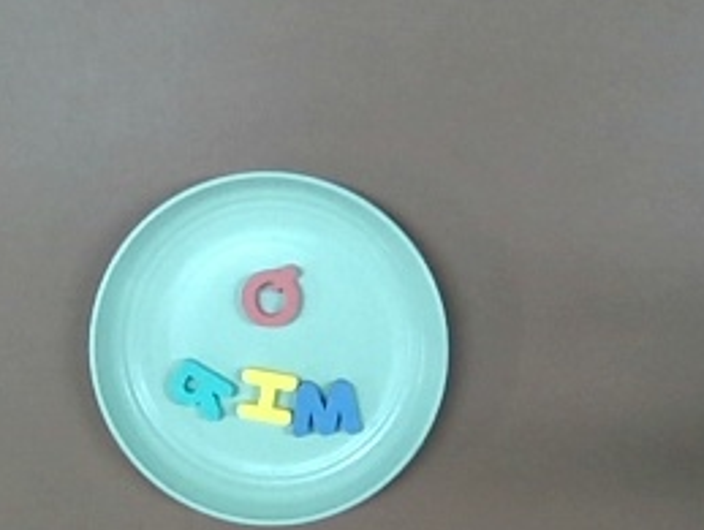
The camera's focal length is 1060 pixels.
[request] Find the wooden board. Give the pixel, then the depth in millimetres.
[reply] I don't see a wooden board.
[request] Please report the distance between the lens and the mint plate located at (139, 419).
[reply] Somewhere near 600 millimeters.
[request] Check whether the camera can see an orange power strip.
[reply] No.
